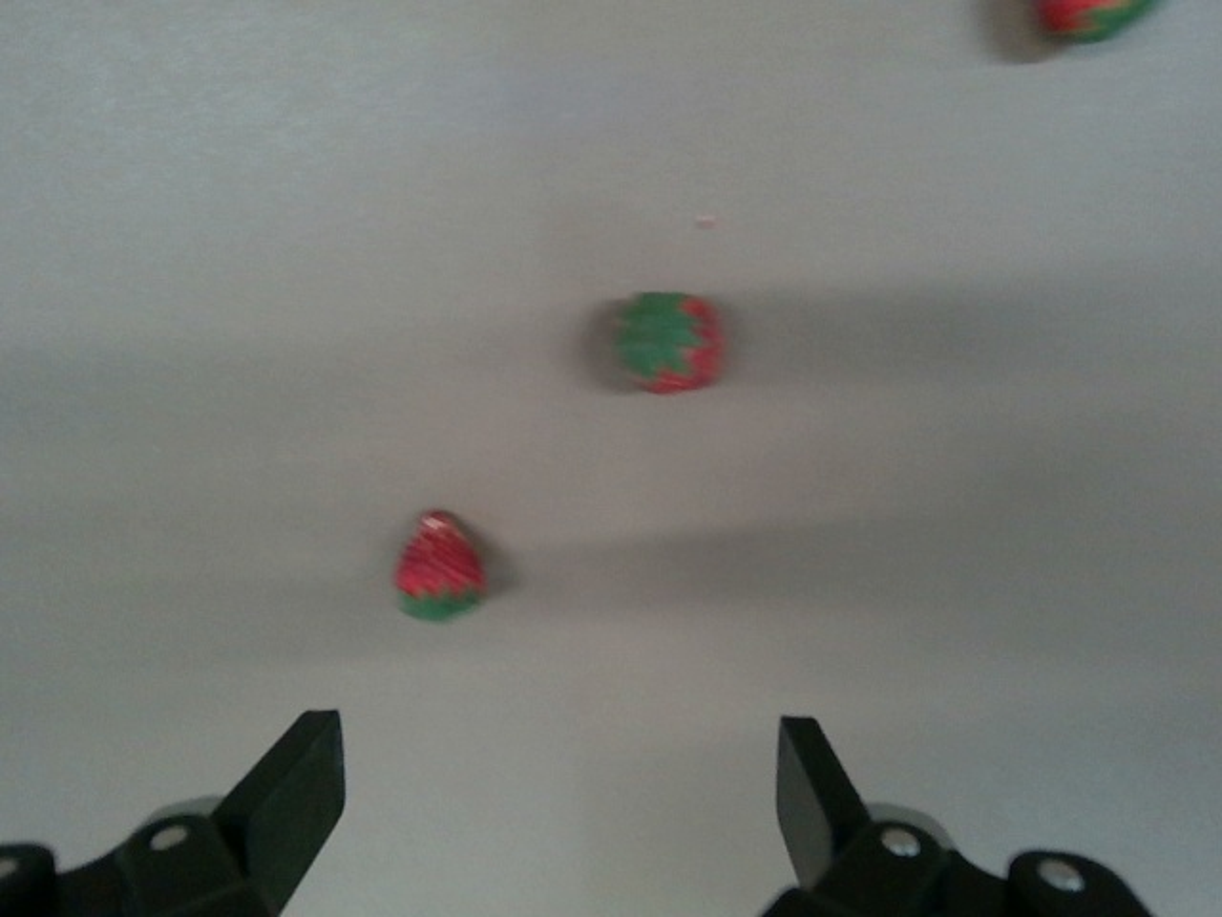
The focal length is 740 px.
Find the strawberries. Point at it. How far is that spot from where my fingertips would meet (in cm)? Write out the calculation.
Where the fingertips would meet: pixel (567, 730), depth ≈ 16.4 cm
Strawberries: pixel (669, 342), depth ≈ 21.5 cm
Ahead = object depth - fingertip depth = 21.5 - 16.4 = 5.1 cm
Right of the fingertips ≈ 2.6 cm
Down from the fingertips ≈ -9.4 cm
Total distance = √(ahead² + right² + down²) = √(5.1² + 2.6² + (-9.4)²) = 11.0 cm
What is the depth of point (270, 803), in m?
0.12
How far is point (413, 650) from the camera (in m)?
0.28
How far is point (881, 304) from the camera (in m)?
0.24
